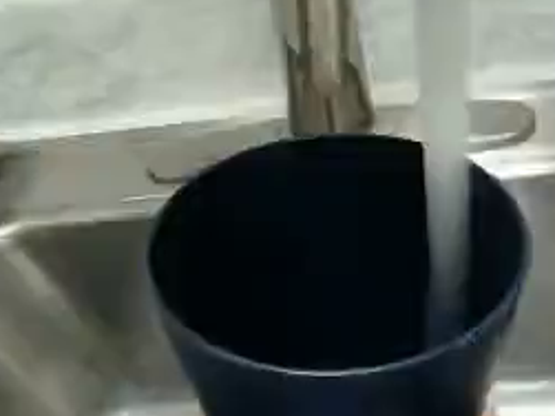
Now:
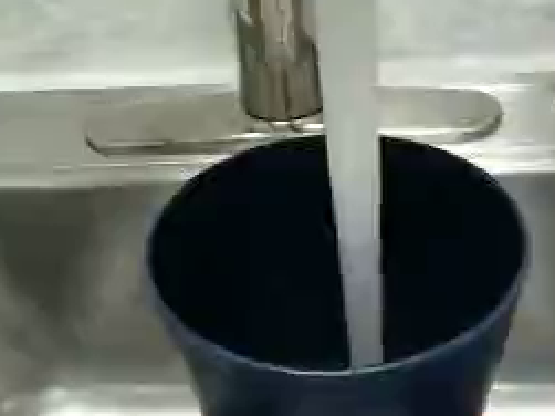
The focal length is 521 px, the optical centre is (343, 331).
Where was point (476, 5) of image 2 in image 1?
[501, 21]
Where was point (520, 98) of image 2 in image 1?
[551, 103]
